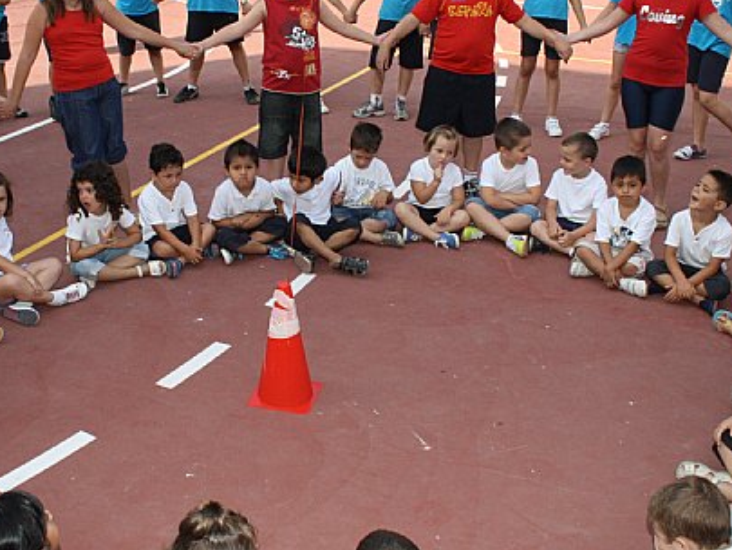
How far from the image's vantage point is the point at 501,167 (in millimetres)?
7396

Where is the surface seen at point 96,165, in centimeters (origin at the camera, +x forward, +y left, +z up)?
(641, 184, 74)

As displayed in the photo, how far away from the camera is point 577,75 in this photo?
12425 millimetres

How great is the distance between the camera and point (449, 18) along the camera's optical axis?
751 centimetres

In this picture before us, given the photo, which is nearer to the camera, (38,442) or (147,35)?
(38,442)

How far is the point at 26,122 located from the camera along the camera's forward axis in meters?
9.90

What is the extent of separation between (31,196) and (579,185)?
14.6ft

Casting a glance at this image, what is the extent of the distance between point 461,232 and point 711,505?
4107mm

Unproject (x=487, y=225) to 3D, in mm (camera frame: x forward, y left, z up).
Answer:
(7272, -904, 375)

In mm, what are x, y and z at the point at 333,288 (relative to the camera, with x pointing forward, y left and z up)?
(6582, 225, -92)

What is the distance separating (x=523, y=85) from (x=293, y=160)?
142 inches

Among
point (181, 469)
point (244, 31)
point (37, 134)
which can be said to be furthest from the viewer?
point (37, 134)

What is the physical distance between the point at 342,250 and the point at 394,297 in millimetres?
821

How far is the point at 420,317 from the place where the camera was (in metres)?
6.19

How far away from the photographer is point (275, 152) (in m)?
7.28

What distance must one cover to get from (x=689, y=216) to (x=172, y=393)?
11.6 ft

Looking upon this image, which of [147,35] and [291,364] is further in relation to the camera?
[147,35]

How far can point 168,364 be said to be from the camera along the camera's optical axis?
5.51 metres

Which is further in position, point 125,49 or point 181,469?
point 125,49

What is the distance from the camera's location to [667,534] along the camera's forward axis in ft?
11.4

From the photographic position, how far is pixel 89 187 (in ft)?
20.8

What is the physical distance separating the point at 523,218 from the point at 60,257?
3.42 meters

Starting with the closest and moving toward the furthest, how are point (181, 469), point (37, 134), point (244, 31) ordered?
point (181, 469) < point (244, 31) < point (37, 134)
